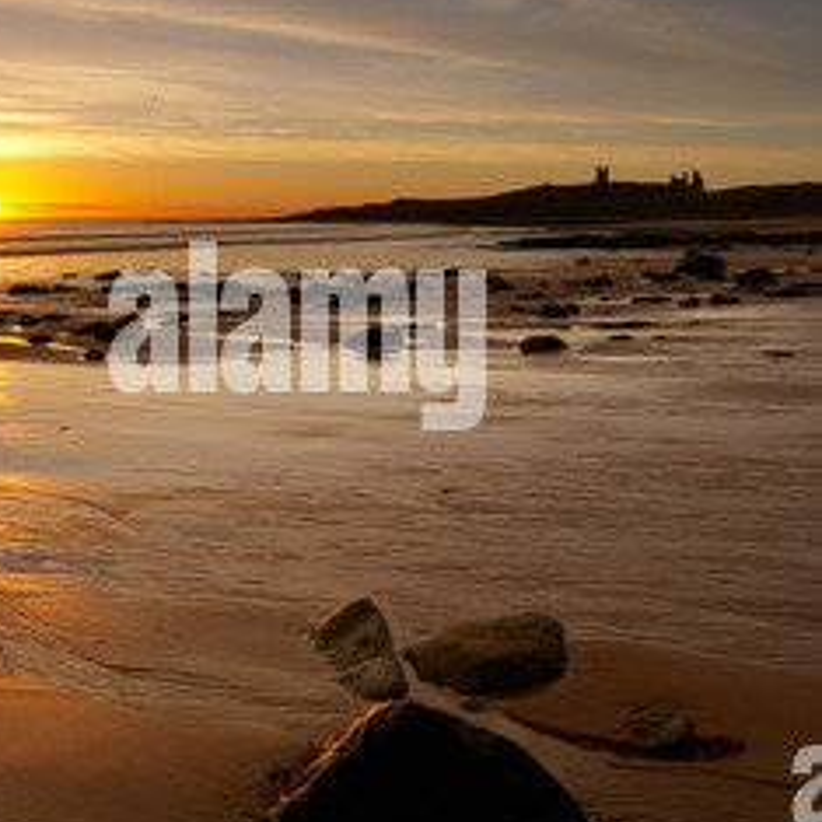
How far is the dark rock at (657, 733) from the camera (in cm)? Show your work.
Edge pixels: (626, 733), (698, 733)
Actual span ~ 30.8 cm
Span in pixels = 698 - 626 = 72 px
Focal length ~ 1100 px
Distance from the camera = focal length * actual span / span in pixels = 1100 * 30.8 / 72 = 470.6 cm
